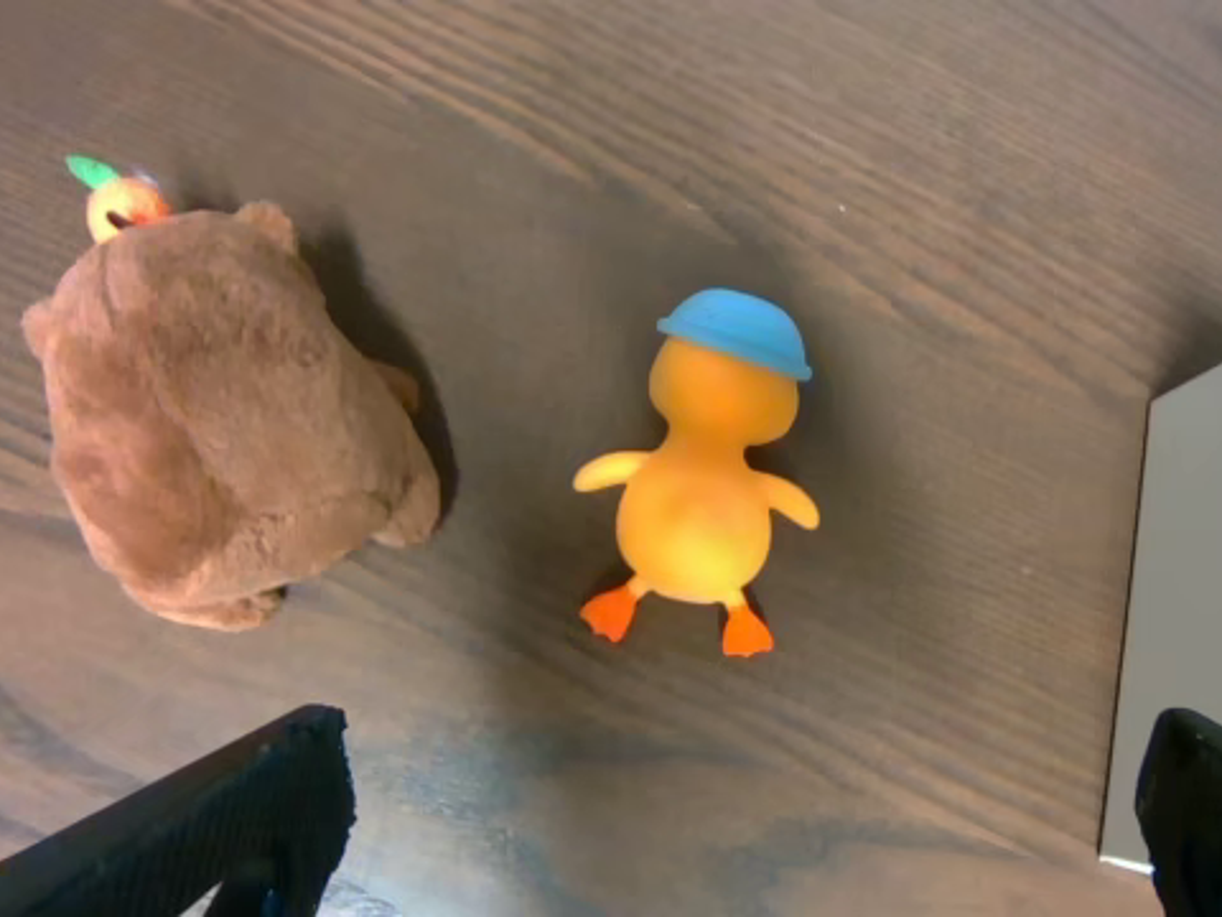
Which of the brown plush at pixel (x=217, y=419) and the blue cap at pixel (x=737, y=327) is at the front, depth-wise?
brown plush
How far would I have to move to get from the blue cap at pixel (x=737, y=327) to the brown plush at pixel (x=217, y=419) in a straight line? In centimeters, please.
14.5
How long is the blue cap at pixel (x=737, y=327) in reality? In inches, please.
1.6
